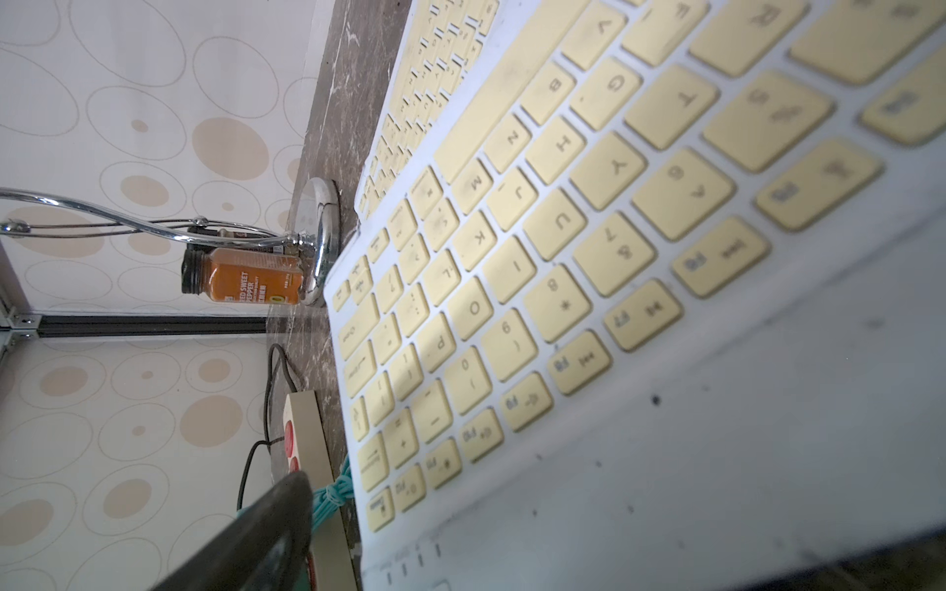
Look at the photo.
fingertips to the white keyboard seen at (668, 158), forward component along the gripper's axis only? A rough figure will do. 15 mm
By how much, and which way, is the orange spice bottle seen at (228, 274) off to the side of the gripper? A rough figure will do. Left 249 mm
Left or right: where is the beige power strip seen at (307, 452) relative to the jaws? Left
